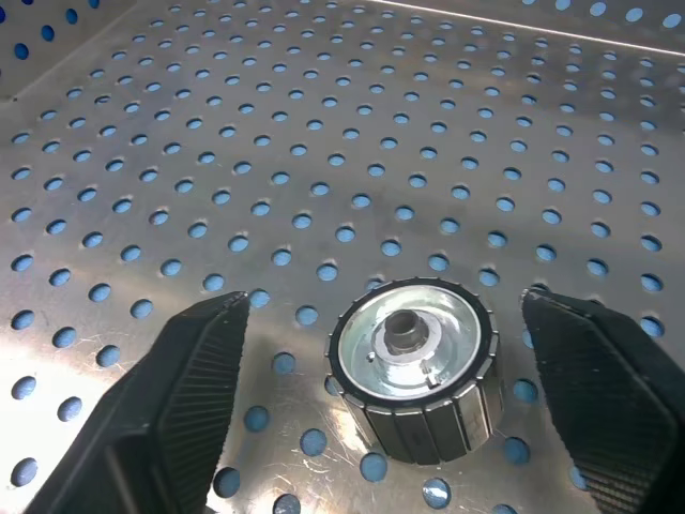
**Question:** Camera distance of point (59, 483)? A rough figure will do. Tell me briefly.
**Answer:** 54 mm from the camera.

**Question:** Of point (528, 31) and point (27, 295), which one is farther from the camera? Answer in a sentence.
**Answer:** Point (528, 31) is further away.

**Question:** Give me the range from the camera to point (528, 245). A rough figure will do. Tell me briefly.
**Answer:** Roughly 135 mm from the viewpoint.

